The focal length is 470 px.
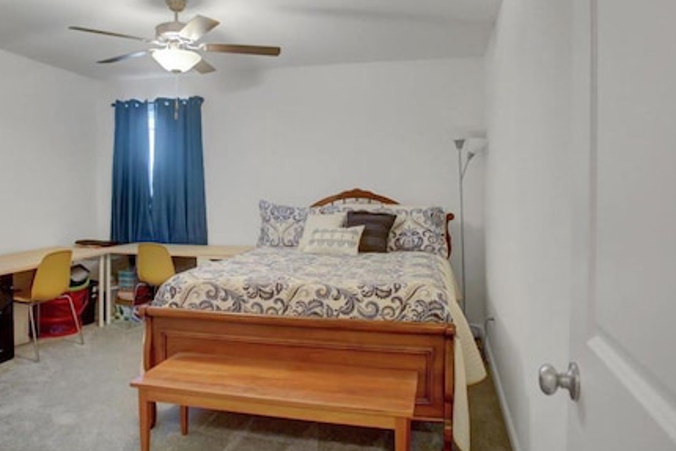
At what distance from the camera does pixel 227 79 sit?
4613mm

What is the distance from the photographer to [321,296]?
8.05 feet

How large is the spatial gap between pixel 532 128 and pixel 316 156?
2.78m

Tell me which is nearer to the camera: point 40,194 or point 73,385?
point 73,385

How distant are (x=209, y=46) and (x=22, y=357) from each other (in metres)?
2.78

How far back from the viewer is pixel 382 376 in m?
2.23

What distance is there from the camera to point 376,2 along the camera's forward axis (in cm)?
290

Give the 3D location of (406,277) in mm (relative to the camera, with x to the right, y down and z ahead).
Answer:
(373, 285, 2671)

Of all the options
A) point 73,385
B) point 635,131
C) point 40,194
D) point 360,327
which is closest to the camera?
point 635,131

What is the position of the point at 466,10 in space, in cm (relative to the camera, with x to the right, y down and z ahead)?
(82, -140, 304)

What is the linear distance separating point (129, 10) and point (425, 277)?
8.29 feet

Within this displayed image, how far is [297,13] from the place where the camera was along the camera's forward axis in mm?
3059

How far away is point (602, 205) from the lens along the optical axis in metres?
0.75

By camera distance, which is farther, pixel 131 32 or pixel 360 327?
pixel 131 32

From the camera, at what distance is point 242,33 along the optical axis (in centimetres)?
344

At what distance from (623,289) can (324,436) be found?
2118 mm

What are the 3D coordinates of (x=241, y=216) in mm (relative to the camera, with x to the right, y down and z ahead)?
(-997, -103, 4708)

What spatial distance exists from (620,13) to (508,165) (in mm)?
2008

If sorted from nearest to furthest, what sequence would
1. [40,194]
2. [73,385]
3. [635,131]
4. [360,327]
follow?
[635,131] → [360,327] → [73,385] → [40,194]

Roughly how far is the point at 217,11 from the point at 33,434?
2708mm

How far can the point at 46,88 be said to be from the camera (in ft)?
13.7

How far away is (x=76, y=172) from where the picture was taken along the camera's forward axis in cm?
465

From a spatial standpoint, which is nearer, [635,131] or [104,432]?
[635,131]
